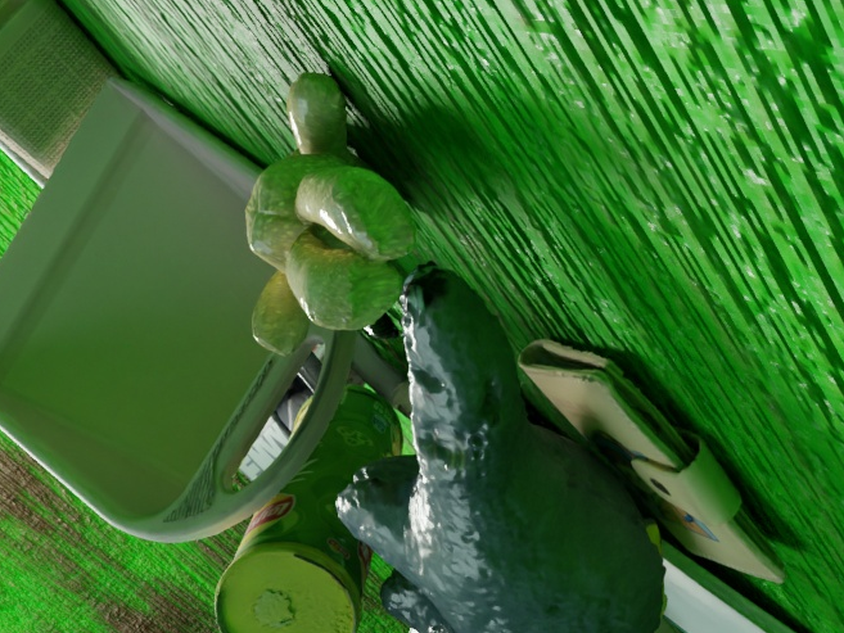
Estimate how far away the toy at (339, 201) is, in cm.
43.1
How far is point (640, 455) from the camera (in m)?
0.45
